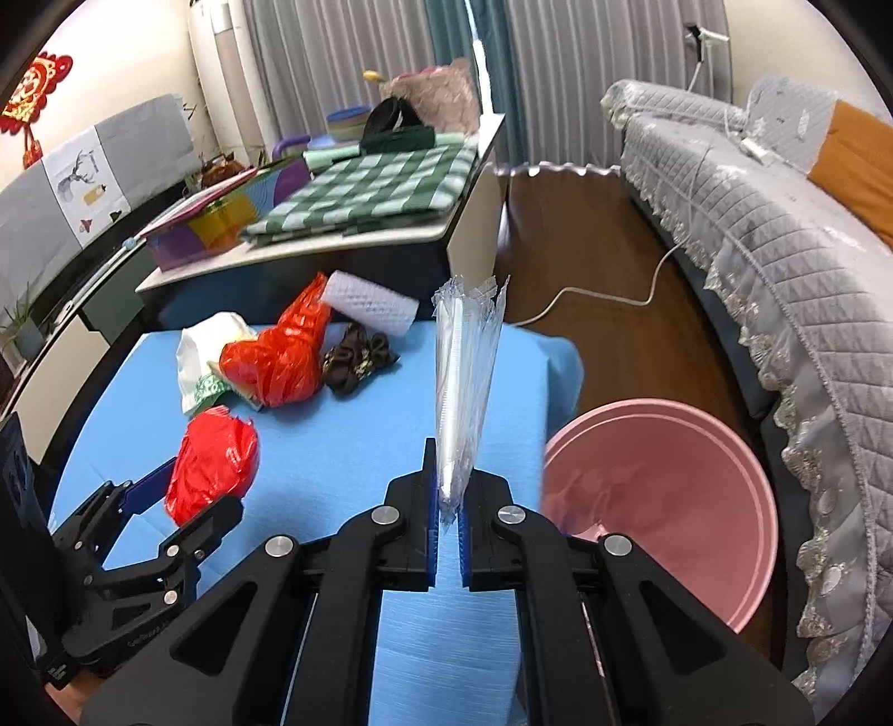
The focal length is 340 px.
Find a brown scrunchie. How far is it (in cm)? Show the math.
Location: (358, 357)
Opposite edges: (322, 377), (386, 335)
Size in the image = √((386 - 322)² + (377 - 335)²) = 77 px
True size ≈ 7.1 cm
Distance = focal length · true size / size in the image = 340 · 7.1 / 77 = 31.4 cm
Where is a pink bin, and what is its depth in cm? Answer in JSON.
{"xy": [665, 503], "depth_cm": 33.1}
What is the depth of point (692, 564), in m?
0.26
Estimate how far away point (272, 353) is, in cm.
25.6
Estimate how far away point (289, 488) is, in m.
0.25
